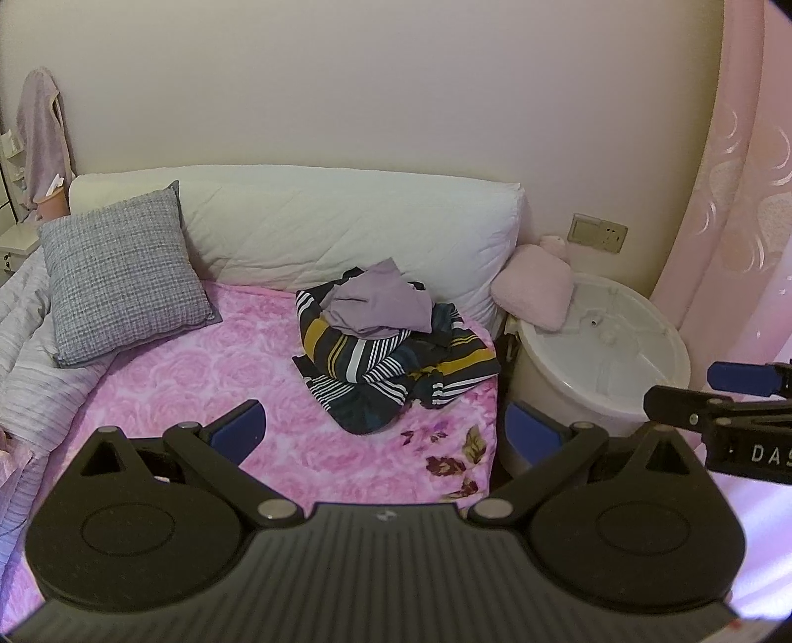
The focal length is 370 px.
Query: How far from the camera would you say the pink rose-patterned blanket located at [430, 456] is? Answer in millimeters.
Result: 564 millimeters
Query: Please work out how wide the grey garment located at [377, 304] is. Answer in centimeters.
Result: 22.0 centimeters
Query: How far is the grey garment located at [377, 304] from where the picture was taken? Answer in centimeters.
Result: 69.3 centimeters
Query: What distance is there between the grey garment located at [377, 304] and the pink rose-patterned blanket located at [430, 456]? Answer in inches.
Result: 11.5 inches
